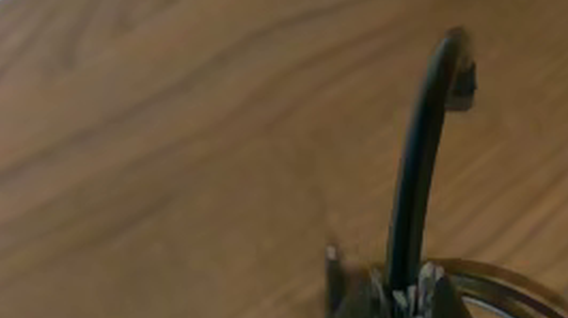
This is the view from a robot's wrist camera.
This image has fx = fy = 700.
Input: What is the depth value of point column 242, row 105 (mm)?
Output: 369 millimetres
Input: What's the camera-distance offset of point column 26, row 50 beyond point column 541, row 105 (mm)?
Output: 67 millimetres
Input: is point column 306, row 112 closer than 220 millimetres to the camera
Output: no
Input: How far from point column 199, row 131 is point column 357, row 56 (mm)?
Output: 91 millimetres
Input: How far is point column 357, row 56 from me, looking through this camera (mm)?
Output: 362 millimetres
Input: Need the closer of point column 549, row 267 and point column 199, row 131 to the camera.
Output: point column 549, row 267
